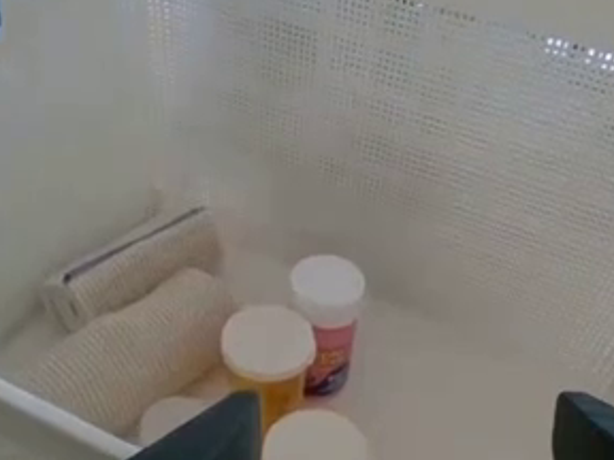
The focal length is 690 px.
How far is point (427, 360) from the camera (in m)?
0.420
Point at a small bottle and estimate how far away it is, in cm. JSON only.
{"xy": [325, 277], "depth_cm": 35.6}
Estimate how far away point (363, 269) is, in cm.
42.7
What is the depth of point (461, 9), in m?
0.317
